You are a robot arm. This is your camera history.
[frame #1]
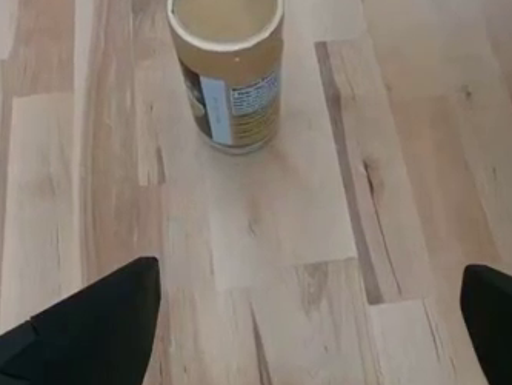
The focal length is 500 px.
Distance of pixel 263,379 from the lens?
The camera is 28.5 centimetres from pixel 263,379.

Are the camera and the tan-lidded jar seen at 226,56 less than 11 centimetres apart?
no

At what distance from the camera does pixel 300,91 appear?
The camera is 35.8 centimetres from pixel 300,91.

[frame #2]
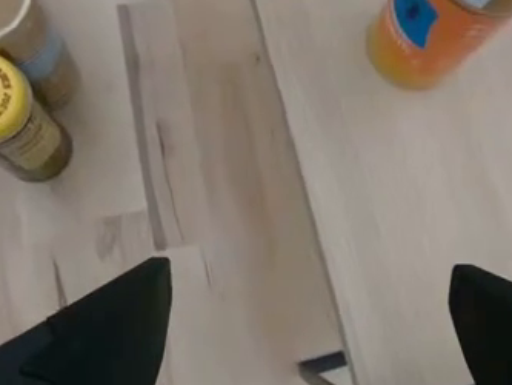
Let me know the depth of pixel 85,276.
35.6 centimetres or so.

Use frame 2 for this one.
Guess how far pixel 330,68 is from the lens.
I'd estimate 24.5 centimetres.

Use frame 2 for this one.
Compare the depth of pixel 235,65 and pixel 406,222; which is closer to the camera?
Going with pixel 406,222.

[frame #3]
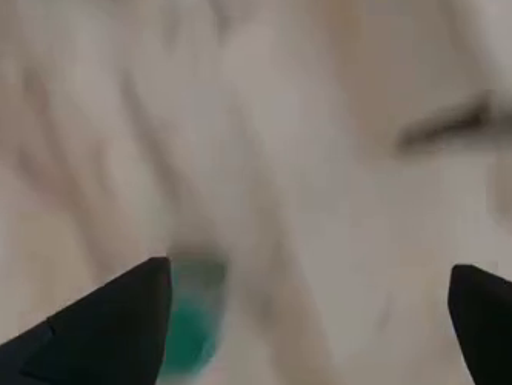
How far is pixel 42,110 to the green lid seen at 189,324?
Roughly 18.9 centimetres in a straight line.

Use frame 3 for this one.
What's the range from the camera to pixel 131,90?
I'd say 32.8 centimetres.

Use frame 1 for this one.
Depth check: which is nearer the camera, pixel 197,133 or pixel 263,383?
Pixel 263,383 is closer.

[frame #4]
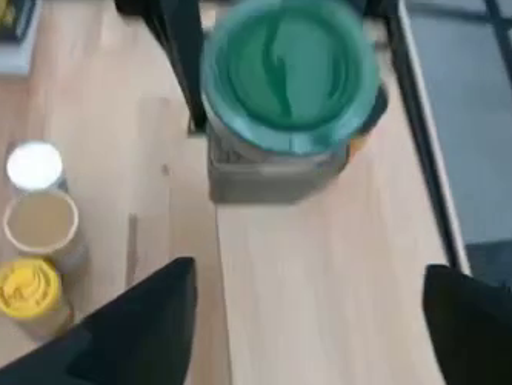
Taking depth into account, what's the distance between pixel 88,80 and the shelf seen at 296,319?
About 40.3 centimetres.

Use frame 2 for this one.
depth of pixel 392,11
It's 21.8 centimetres away.

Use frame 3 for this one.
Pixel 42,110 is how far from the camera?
33.0 centimetres or so.

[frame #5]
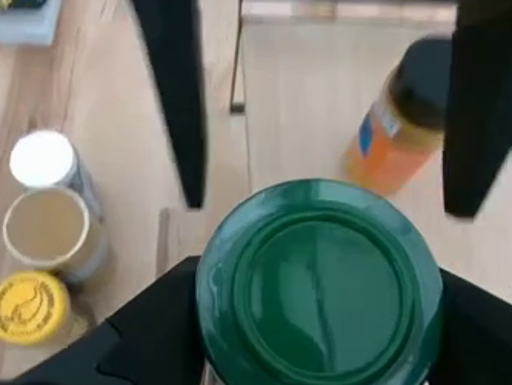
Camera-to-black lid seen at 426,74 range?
It's roughly 24.1 centimetres from the lens.

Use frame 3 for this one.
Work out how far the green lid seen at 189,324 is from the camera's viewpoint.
22.8 centimetres from the camera.

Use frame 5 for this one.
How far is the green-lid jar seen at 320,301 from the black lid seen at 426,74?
I get 18.8 centimetres.

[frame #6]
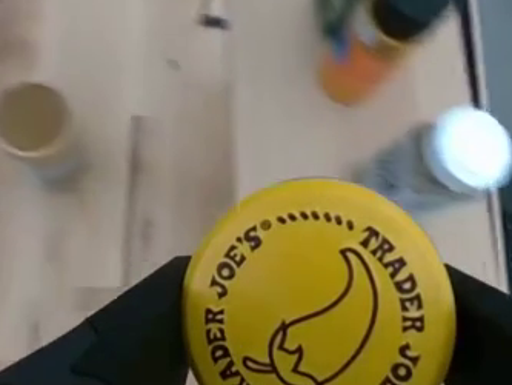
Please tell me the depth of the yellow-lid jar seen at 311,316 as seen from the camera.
The camera is 8.2 centimetres from the yellow-lid jar seen at 311,316.

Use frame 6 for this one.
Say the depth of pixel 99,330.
Close to 7.1 centimetres.

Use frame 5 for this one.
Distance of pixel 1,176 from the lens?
Somewhere near 47.3 centimetres.

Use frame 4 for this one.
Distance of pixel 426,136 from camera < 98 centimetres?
yes

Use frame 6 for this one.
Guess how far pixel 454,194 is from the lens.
Close to 26.9 centimetres.

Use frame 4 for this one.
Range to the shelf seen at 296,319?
That's 38.0 centimetres.

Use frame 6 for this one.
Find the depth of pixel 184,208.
Somewhere near 47.9 centimetres.

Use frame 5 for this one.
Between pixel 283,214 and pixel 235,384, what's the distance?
Approximately 3.0 centimetres.

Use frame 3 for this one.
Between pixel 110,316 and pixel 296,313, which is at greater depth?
Pixel 296,313 is further.

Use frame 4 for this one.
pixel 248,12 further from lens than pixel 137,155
no

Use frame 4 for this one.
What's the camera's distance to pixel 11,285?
Pixel 11,285 sits about 38.6 centimetres away.

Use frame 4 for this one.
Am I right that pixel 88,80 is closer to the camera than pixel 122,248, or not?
no

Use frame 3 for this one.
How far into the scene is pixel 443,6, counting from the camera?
Estimated at 32.3 centimetres.

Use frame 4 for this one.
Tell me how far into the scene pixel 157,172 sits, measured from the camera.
The depth is 57.6 centimetres.

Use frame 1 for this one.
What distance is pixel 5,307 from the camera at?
I'd say 30.5 centimetres.

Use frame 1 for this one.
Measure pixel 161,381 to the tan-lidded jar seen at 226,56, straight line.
About 18.4 centimetres apart.

